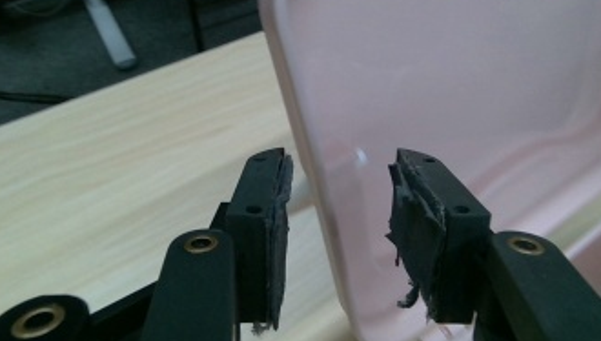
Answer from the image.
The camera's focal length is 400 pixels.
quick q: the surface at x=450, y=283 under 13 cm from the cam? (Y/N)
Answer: Y
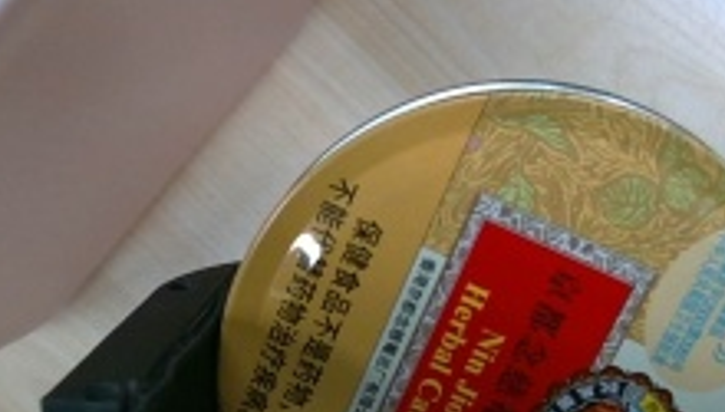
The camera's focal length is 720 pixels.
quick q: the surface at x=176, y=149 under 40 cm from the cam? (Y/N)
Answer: Y
